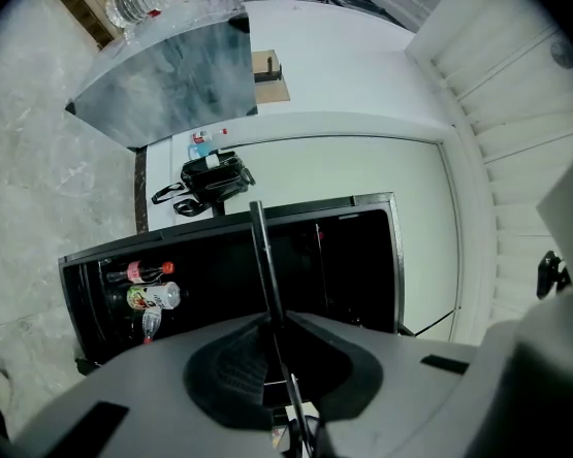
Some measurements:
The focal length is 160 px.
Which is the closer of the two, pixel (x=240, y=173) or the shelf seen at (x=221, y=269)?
The shelf seen at (x=221, y=269).
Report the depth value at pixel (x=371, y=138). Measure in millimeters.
1075 millimeters.
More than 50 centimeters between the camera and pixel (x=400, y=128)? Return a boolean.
True
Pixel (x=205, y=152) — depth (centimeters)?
84.0 centimeters.
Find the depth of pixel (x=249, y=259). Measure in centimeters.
58.1 centimeters.
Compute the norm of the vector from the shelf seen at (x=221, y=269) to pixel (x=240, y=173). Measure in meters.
0.472 meters.
